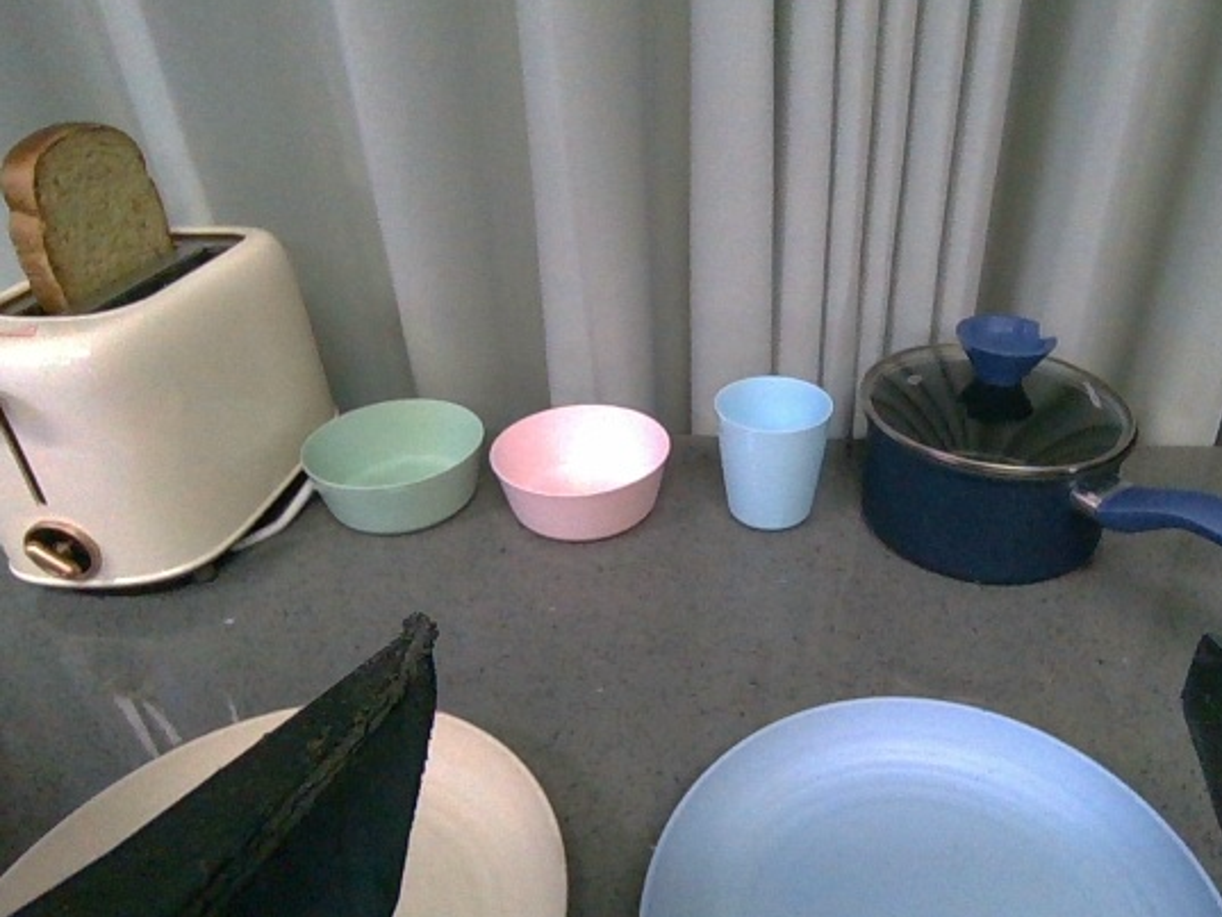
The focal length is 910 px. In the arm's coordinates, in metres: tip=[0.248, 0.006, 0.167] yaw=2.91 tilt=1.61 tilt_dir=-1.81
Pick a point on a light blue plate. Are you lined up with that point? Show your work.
Light blue plate: at (893, 843)
Where the gripper would land if lowered straight down: below the picture
Error right in the picture ≈ 0.056 m
Error up in the picture ≈ 0.190 m
Picture right, in the arm's axes = (cos(yaw), sin(yaw)) = (cos(2.91), sin(2.91)) = (-0.973, 0.230)
Picture up, in the arm's axes = (-sin(yaw), cos(yaw)) = (-0.230, -0.973)
Move = error right × picture right + error up × picture up = 0.056 × (-0.973, 0.230) + 0.190 × (-0.230, -0.973) = (-0.098, -0.172) m
Target = tip + move = (0.248, 0.006) + (-0.098, -0.172) = (0.150, -0.166) m
Distance to move = √((-0.098)² + (-0.172)²) = 0.198 m
Lined up (within 0.02 m)? 0.198 ≥ 0.02, so no
